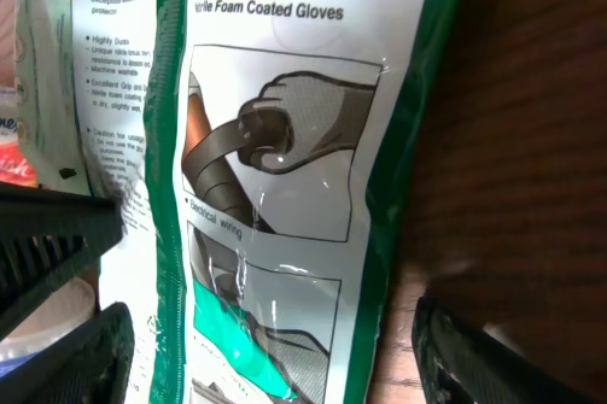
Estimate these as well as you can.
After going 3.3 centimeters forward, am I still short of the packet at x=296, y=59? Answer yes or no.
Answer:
no
